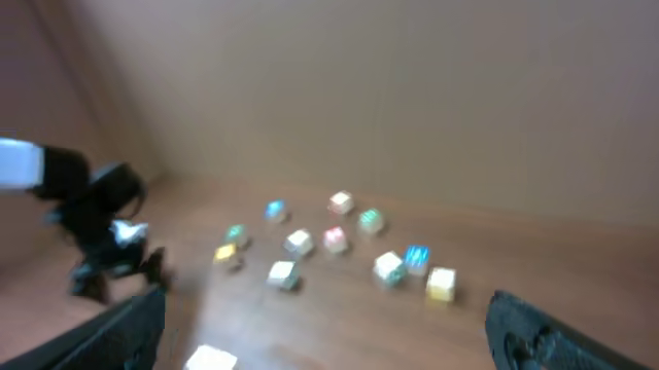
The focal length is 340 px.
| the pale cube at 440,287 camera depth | 44 centimetres |
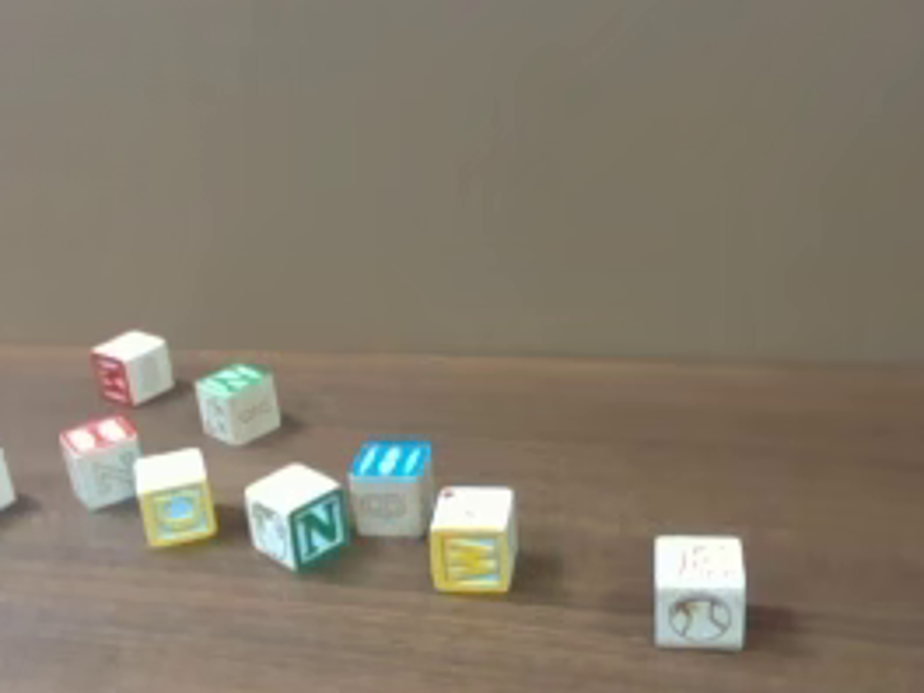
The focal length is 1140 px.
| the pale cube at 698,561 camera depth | 40 centimetres |
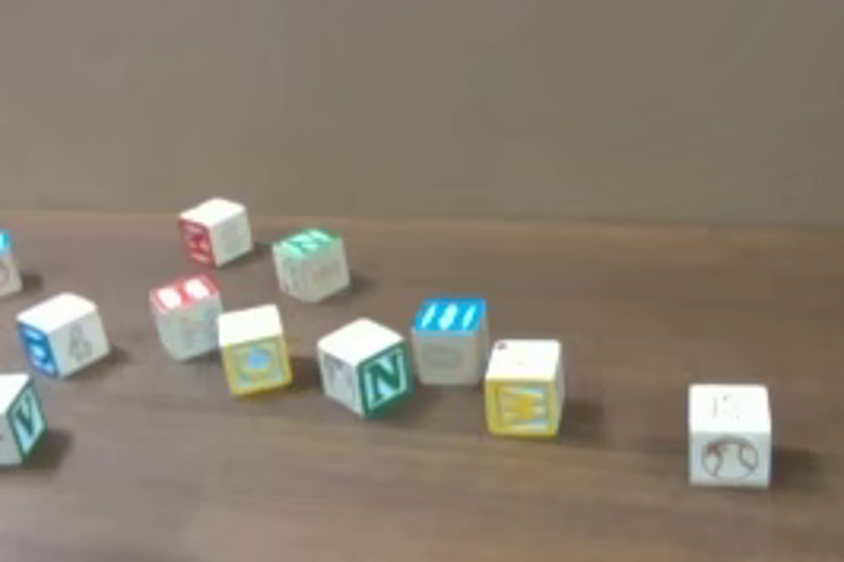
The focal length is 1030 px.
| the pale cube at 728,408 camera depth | 40 centimetres |
